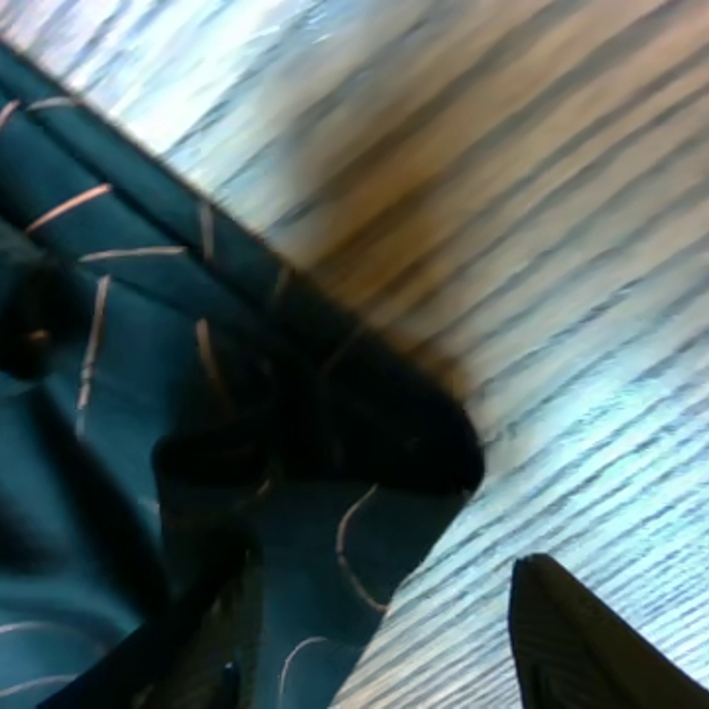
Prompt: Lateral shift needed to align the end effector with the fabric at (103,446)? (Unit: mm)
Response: Left by 47 millimeters.

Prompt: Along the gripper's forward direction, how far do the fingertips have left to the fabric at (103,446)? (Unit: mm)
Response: 19 millimeters.

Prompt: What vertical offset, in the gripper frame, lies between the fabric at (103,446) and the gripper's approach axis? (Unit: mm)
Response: Up by 12 millimeters.

